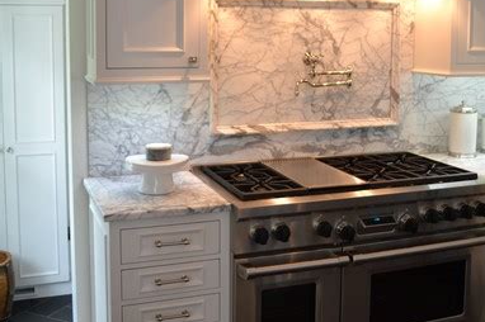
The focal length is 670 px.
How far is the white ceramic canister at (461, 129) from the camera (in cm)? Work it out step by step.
Opposite edges: (464, 102), (462, 156)
Actual span ~ 29.8 cm
Span in the image = sqrt((464 - 462)**2 + (156 - 102)**2) = 54 px
Distance from the camera = focal length * actual span / span in the image = 670 * 29.8 / 54 = 369.7 cm
